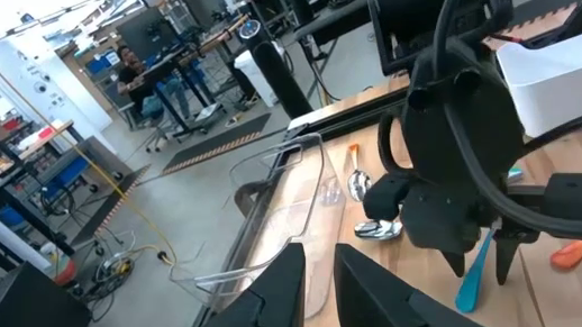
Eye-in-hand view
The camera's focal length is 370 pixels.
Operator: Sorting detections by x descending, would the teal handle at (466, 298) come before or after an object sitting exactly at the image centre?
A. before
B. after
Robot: A. before
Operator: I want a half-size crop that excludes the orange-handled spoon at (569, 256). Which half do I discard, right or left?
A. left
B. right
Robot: B. right
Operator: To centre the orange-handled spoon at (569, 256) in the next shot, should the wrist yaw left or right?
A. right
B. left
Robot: A. right
